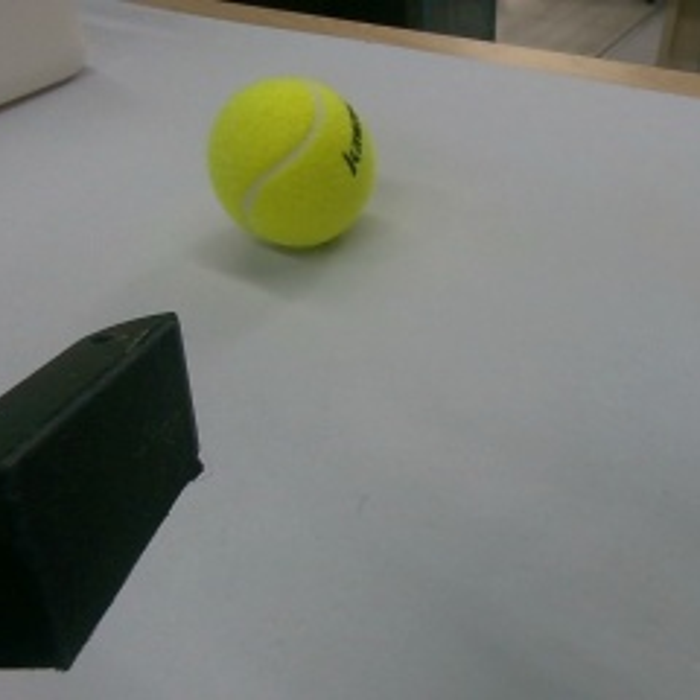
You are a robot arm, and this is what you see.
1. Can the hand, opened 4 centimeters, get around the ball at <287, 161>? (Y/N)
N
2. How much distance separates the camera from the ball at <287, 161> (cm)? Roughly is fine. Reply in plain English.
The z-distance from the camera to the ball at <287, 161> is 23 centimeters.
